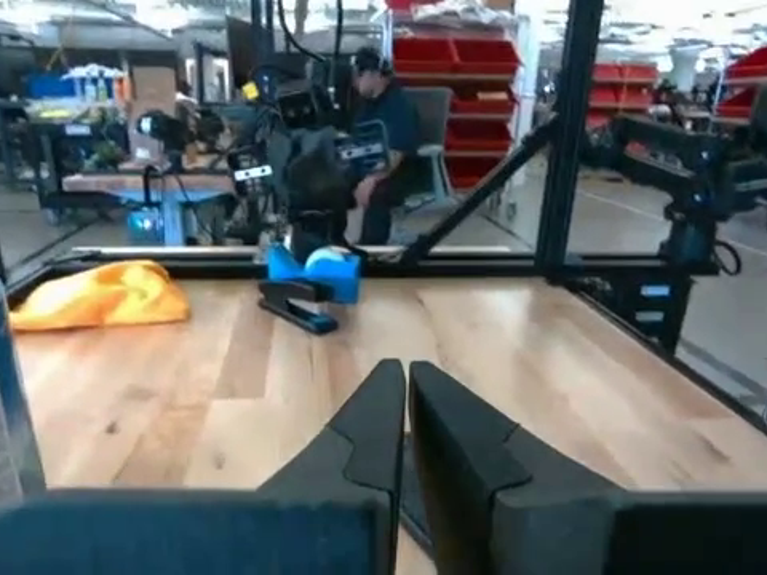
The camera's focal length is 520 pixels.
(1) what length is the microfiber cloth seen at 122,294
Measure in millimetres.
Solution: 174 millimetres.
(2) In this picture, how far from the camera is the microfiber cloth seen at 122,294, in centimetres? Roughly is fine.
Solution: 61 centimetres.
